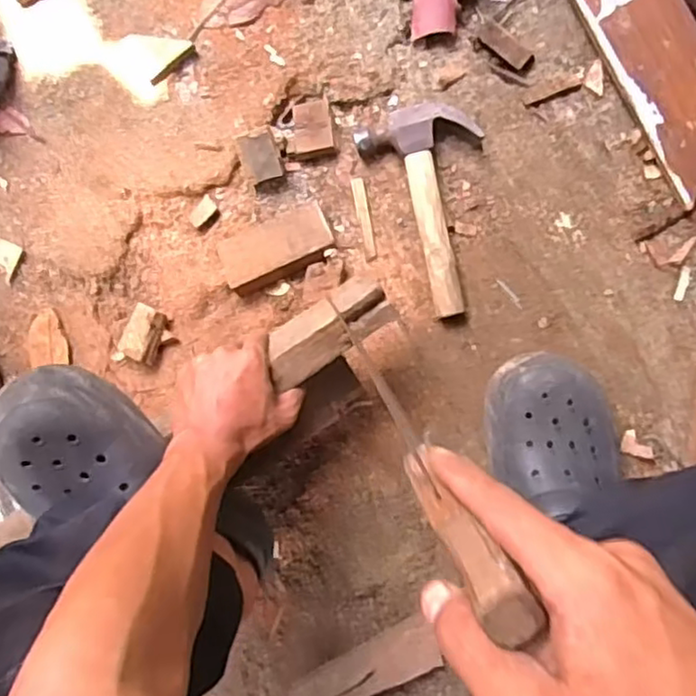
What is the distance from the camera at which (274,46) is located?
726 mm

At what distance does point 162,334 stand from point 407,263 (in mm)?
276

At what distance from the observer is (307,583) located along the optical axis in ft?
2.334

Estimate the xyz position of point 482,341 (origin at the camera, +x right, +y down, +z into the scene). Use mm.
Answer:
(137, -8, 716)

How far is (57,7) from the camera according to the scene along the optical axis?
731 mm

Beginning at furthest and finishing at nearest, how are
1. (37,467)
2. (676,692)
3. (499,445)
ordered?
(499,445) > (37,467) > (676,692)

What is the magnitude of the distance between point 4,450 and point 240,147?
38.9 centimetres

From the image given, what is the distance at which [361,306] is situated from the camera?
0.574m

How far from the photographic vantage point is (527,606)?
237mm

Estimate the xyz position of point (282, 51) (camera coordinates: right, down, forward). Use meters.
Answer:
(-0.072, -0.323, 0.725)

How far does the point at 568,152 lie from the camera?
2.335 ft

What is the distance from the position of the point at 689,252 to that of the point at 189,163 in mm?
522

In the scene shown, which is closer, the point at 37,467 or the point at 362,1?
the point at 37,467

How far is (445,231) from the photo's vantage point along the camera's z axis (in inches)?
27.23

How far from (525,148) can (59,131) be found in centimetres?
50.7

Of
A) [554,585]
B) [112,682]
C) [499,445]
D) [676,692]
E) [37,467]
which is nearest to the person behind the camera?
[676,692]

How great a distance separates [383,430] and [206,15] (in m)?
0.490

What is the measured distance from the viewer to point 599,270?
70.7 centimetres

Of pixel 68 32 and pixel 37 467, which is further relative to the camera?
pixel 68 32

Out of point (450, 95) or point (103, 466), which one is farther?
point (450, 95)

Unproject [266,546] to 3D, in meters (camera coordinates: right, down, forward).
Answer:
(-0.073, 0.174, 0.601)

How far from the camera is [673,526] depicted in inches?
19.03

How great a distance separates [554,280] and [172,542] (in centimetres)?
48.8
